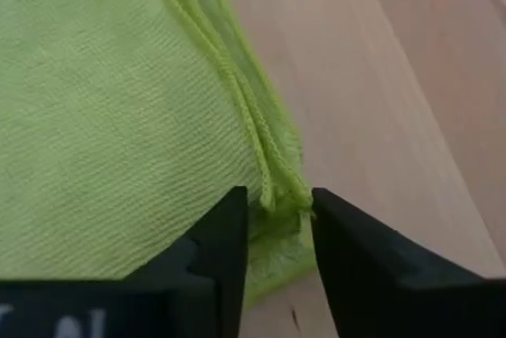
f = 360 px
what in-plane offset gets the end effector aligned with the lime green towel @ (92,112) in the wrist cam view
2.5 inches left; 1.0 inches up.
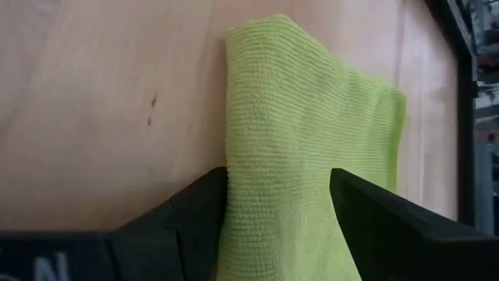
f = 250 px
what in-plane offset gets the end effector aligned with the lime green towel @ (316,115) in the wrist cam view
0.9 inches right; 0.8 inches up.
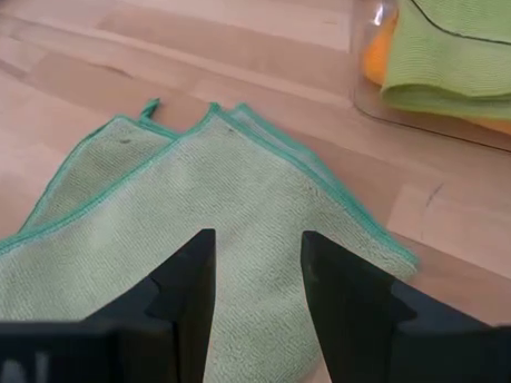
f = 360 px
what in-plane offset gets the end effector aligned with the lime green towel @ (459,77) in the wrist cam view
5.2 inches right; 1.5 inches up.
